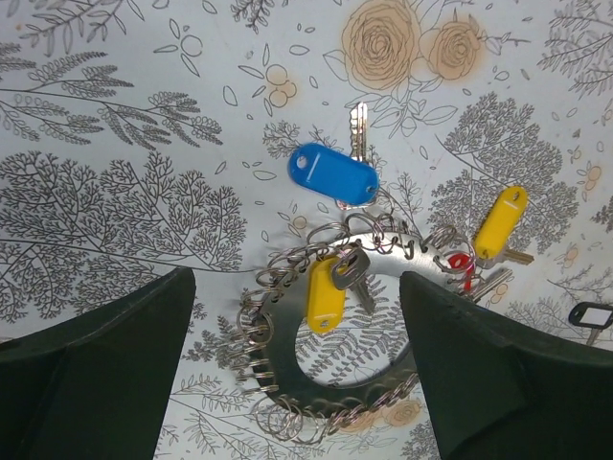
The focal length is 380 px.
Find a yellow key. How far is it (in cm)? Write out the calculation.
Pixel: (510, 206)
Edge pixels: (481, 258), (519, 187)
Size in pixels = sqrt((519 - 481)^2 + (258 - 187)^2) = 81 px
Actual size ≈ 4.9 cm
Distance from the camera = focal length * actual size / size in pixels = 380 * 4.9 / 81 = 23.0 cm
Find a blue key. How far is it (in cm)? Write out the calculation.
Pixel: (322, 170)
Edge pixels: (290, 157), (376, 191)
Size in pixels = sqrt((376 - 290)^2 + (191 - 157)^2) = 92 px
Actual size ≈ 4.8 cm
Distance from the camera = focal length * actual size / size in pixels = 380 * 4.8 / 92 = 19.8 cm
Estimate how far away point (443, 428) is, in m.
0.104
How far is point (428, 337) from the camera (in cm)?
11.7
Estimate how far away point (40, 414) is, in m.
0.064
